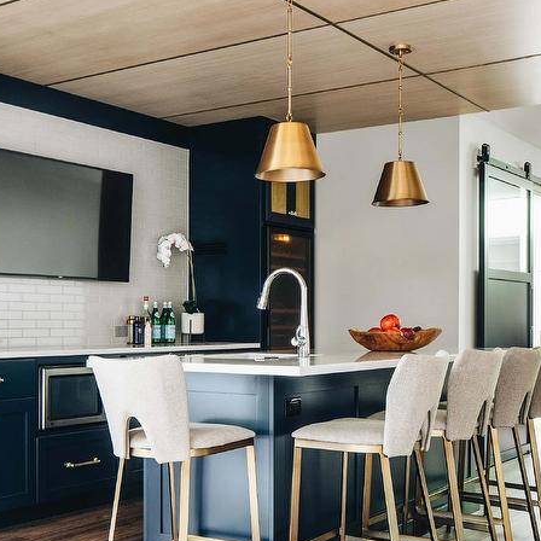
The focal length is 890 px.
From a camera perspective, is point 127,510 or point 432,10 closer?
point 432,10

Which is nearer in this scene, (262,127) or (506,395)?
(506,395)

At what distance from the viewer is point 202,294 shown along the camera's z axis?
6.61 metres

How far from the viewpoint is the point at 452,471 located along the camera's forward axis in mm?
3688

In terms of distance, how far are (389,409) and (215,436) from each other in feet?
2.09

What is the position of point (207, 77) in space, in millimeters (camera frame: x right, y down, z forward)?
(-383, -1162, 5348)

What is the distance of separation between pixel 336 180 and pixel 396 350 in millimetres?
2671

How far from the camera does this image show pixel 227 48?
15.7 feet

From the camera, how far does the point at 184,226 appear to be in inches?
263

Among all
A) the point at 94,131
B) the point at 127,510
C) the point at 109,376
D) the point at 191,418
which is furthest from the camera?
the point at 94,131

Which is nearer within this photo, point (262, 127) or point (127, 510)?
point (127, 510)

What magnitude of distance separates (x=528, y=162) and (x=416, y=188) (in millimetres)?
3417

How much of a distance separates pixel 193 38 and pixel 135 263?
2122 mm

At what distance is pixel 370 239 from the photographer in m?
6.95

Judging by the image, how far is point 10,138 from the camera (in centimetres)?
536

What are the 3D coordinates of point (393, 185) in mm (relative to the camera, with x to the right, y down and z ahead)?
(647, -450, 4702)

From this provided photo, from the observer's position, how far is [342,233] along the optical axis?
7092mm

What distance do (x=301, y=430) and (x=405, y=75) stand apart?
2709mm

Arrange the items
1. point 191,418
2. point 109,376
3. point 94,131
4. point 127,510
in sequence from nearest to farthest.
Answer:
point 109,376 → point 191,418 → point 127,510 → point 94,131

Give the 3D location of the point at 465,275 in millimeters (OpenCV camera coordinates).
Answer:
(1437, 40, 6567)

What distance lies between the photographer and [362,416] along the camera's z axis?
13.6 feet

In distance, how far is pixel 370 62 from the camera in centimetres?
506

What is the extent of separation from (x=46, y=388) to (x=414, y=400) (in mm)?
2302
